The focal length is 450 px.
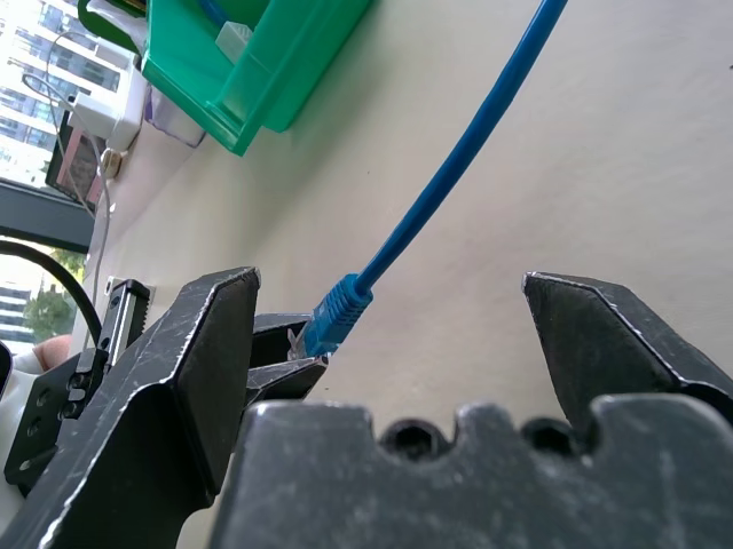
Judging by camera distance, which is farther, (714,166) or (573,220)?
(573,220)

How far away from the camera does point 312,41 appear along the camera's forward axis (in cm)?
22.1

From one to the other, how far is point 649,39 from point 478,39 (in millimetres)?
61

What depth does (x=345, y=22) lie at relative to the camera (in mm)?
220

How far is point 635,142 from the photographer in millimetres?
108

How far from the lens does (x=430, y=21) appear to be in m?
0.182

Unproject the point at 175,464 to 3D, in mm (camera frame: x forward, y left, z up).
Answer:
(63, 26, -27)

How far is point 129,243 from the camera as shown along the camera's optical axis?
555mm

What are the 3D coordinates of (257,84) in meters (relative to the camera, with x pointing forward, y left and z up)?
(0.229, 0.052, 0.097)

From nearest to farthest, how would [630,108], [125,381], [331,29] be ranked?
[125,381] → [630,108] → [331,29]

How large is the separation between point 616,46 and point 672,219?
0.051m

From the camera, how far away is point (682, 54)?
0.342 feet

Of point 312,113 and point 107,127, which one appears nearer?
point 312,113

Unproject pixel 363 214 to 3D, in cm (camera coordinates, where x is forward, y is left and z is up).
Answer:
(18.8, -0.2, 2.5)

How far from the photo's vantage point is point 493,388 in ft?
0.399

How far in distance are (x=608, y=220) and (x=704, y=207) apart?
0.77 inches

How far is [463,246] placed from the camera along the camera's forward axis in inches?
5.58

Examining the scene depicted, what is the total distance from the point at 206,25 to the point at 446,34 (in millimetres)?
197

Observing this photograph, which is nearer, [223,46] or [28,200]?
[223,46]

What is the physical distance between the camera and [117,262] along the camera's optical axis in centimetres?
58.0

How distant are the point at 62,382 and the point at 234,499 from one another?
6.77 inches

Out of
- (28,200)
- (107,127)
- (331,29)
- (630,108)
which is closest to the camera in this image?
(630,108)
